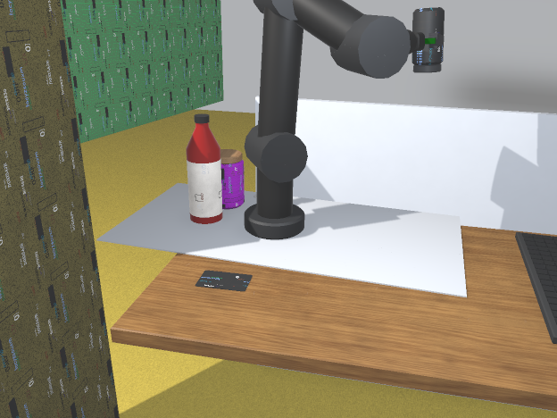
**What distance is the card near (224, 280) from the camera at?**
0.860 metres

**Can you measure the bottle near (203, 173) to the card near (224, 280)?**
0.260 metres

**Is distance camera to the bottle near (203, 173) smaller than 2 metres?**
yes

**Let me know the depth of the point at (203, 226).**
1.057 metres

